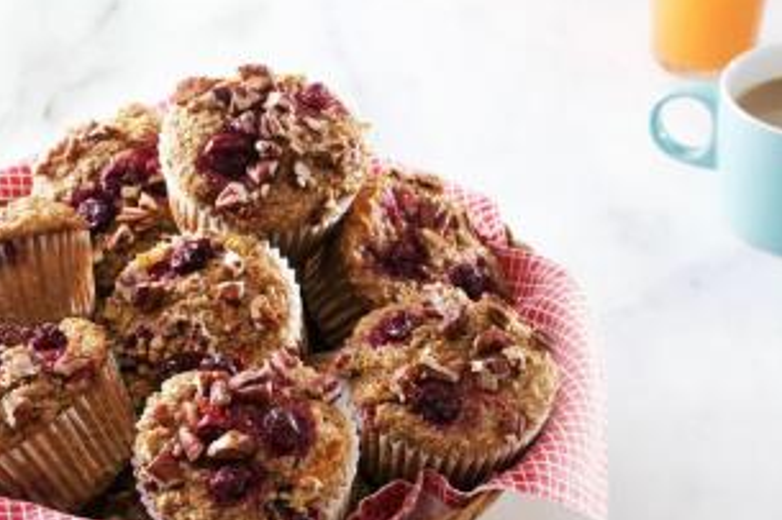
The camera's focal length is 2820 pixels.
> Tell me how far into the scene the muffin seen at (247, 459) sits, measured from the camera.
~1.03 meters
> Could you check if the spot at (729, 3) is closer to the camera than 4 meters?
yes
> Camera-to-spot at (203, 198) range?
~1.13 meters
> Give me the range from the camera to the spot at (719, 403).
~1.23 meters
